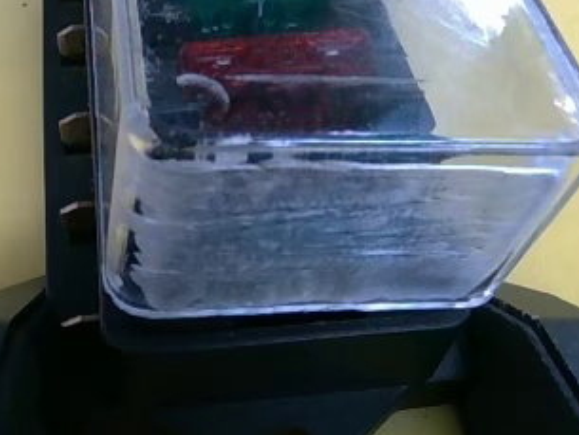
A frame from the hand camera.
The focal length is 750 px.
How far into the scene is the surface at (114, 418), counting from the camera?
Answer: About 8.0 cm.
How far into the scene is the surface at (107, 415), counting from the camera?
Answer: About 7.9 cm.
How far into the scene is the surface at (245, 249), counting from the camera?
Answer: About 6.8 cm.
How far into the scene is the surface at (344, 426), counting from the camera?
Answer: About 8.2 cm.
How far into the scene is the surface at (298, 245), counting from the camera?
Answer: About 6.9 cm.
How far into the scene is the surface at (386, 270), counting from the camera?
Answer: About 7.4 cm.
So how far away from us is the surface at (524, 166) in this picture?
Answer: It's roughly 6.7 cm from the lens.
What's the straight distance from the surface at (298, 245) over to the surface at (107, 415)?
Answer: approx 3.0 cm
